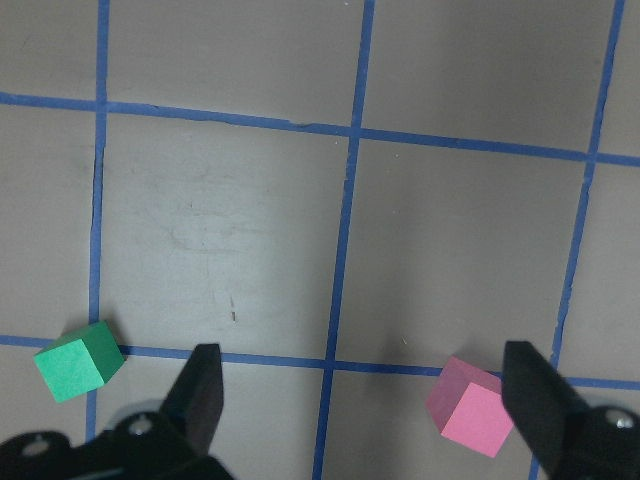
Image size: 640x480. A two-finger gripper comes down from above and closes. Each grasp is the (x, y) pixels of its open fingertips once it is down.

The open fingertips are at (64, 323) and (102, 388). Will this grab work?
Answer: Yes

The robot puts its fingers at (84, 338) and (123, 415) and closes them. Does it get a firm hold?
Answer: No

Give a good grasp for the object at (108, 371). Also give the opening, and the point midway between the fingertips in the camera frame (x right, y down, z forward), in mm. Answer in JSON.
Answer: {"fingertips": [[52, 322], [117, 388]], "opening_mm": 89, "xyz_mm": [-236, 114, 454]}

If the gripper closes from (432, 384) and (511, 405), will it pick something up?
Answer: Yes

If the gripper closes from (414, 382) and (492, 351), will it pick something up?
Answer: No

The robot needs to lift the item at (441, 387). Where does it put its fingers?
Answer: [[452, 442], [489, 364]]

